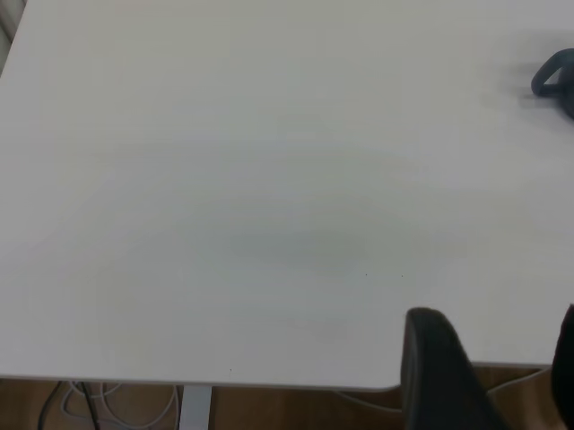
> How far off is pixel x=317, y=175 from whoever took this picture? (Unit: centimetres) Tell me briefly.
About 53.2 centimeters from the camera.
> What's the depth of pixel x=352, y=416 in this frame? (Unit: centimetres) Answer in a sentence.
It's about 115.9 centimeters away.
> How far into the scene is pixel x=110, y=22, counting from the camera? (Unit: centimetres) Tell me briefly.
About 61.7 centimeters.
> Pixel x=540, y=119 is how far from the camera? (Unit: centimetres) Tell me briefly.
Depth: 56.4 centimeters.
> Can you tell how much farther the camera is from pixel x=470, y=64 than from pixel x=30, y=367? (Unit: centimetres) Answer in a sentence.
My estimate is 15.1 centimeters.
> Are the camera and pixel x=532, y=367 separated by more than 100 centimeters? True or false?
false
